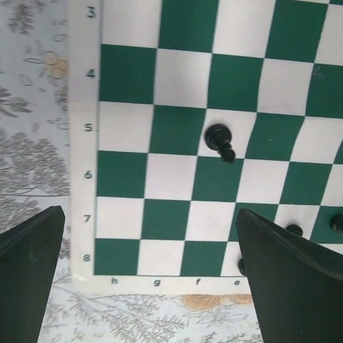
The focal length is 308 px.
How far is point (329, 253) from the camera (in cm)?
9.0
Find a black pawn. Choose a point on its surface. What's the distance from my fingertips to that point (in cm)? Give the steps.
Where the fingertips would meet: pixel (151, 213), depth ≈ 14.9 cm
Black pawn: pixel (219, 139), depth ≈ 21.5 cm
Forward = object depth − fingertip depth = 21.5 − 14.9 = 6.6 cm
Right of the fingertips ≈ 4.7 cm
Down from the fingertips ≈ -4.3 cm
Total distance = √(forward² + right² + down²) = √(6.6² + 4.7² + (-4.3)²) = 9.2 cm
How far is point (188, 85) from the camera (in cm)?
21.2
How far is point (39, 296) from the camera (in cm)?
11.6
